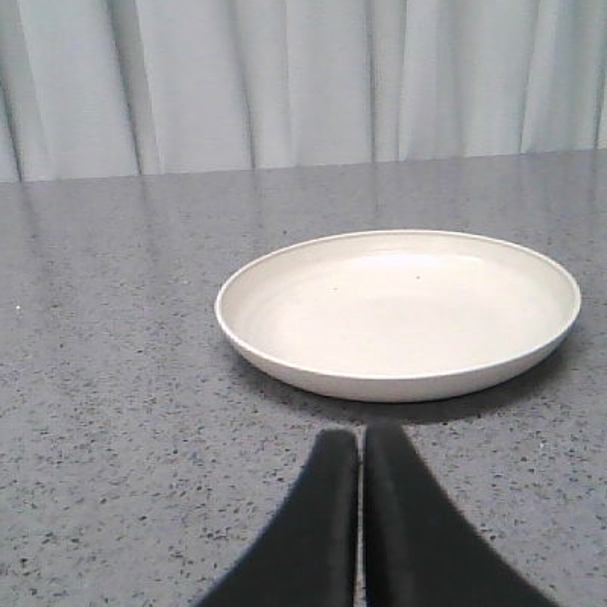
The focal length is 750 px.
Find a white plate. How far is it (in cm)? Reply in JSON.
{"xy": [407, 313], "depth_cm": 43.8}
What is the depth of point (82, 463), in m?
0.329
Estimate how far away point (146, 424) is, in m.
0.356
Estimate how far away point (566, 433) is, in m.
0.331
